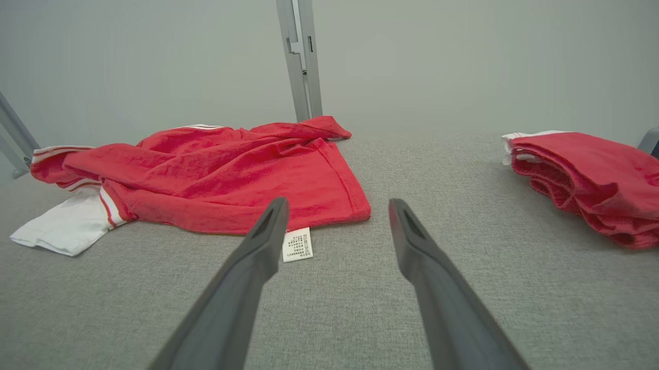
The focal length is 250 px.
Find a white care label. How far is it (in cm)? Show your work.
Position in the image: (296, 248)
Edges: (294, 230), (298, 259)
Span in pixels = √((298 - 294)² + (259 - 230)²) = 29 px
Real span ≈ 2.7 cm
Depth = focal length × real span / span in pixels = 250 × 2.7 / 29 = 23.3 cm
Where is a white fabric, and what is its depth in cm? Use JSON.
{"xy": [65, 230], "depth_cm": 27.0}
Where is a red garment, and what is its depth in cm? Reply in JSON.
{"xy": [197, 179], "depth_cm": 30.5}
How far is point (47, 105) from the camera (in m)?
0.794
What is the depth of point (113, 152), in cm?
30.5
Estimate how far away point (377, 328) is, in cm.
17.0
